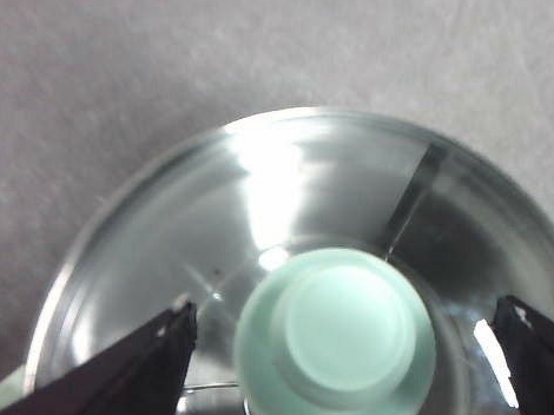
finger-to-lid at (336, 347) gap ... 1.6 cm
